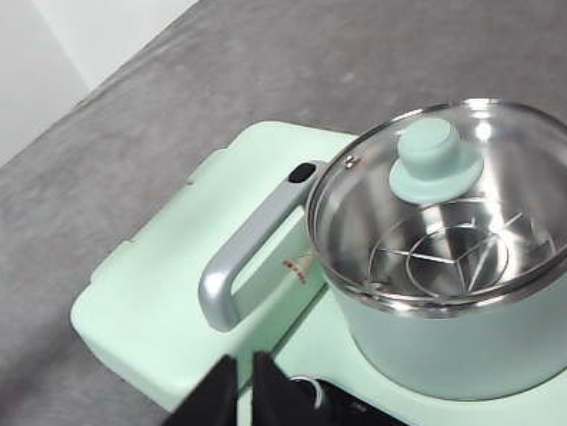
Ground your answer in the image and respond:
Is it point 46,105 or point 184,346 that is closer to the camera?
point 184,346

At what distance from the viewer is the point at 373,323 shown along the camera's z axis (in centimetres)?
35.2

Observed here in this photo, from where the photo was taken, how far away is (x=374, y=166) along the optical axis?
40.4 cm

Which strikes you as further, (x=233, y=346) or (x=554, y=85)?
(x=554, y=85)

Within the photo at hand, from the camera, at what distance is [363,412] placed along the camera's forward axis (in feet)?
1.249

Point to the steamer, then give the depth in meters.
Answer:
(457, 252), 0.370 meters

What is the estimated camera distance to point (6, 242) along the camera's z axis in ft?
2.479

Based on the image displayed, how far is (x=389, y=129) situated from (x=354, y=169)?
0.034 metres

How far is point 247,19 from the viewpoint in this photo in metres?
0.972

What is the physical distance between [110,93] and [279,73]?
0.288 meters

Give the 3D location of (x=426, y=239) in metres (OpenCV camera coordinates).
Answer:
(0.083, 0.015, 0.381)

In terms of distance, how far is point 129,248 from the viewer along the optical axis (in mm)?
520

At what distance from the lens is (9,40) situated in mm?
1501

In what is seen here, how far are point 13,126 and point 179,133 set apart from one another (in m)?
0.938

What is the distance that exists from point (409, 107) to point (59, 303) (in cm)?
40.9

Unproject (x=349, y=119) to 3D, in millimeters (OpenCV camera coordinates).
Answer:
(70, -100, 696)

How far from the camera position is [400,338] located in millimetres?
346

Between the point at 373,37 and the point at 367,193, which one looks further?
the point at 373,37
